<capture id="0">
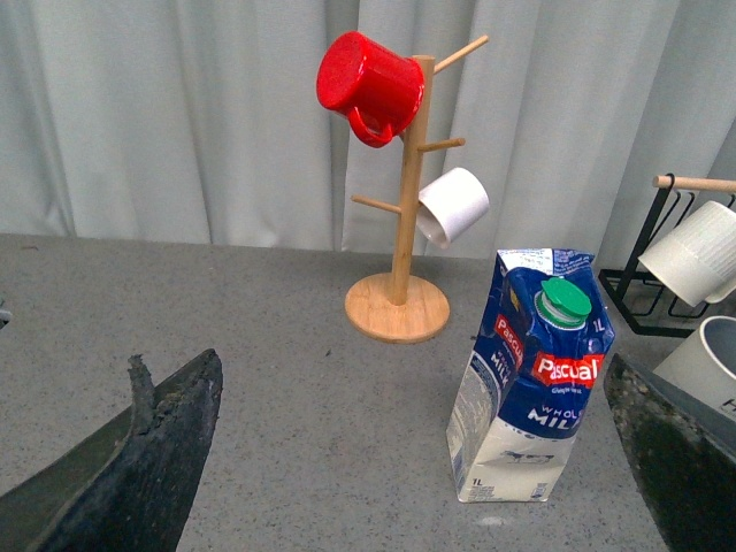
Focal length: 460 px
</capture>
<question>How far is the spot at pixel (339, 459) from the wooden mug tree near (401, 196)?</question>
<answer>~27 centimeters</answer>
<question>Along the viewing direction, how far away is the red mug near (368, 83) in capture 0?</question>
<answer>Depth: 37 centimeters.</answer>
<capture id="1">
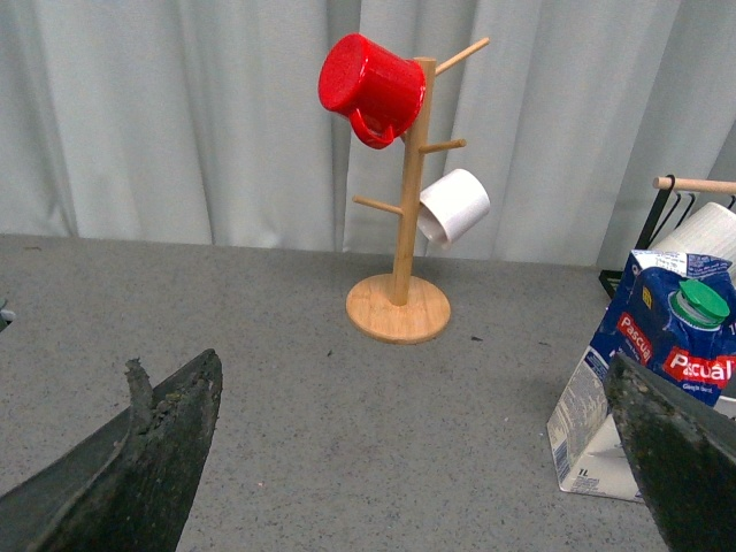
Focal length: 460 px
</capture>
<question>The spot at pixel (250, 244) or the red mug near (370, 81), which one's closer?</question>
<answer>The nearer one is the red mug near (370, 81).</answer>
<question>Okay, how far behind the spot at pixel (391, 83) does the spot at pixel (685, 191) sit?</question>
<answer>The spot at pixel (685, 191) is 15 centimeters farther back.</answer>
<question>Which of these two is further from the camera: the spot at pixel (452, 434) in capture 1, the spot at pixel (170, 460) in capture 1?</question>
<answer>I'd go with the spot at pixel (452, 434) in capture 1.</answer>
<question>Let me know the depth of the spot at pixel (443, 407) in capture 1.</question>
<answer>I'd estimate 46 centimeters.</answer>
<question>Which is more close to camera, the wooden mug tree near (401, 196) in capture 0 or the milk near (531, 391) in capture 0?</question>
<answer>Closer: the milk</answer>
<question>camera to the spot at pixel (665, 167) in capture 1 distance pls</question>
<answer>It's roughly 64 centimeters from the lens.</answer>
